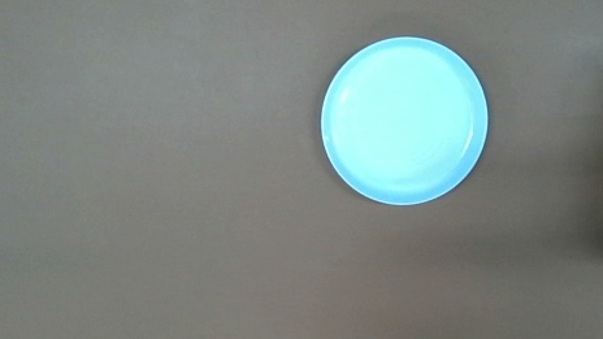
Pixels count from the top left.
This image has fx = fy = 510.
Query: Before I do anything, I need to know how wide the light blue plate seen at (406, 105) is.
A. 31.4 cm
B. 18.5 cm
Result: B
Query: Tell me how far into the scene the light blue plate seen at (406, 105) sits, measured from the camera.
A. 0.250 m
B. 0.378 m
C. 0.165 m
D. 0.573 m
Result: D
